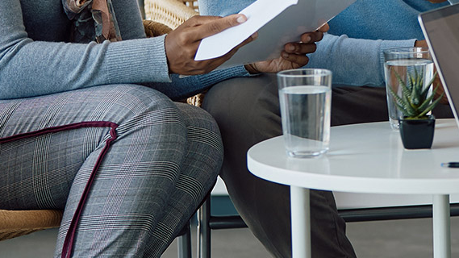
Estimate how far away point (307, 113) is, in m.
3.795
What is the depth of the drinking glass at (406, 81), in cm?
386.5
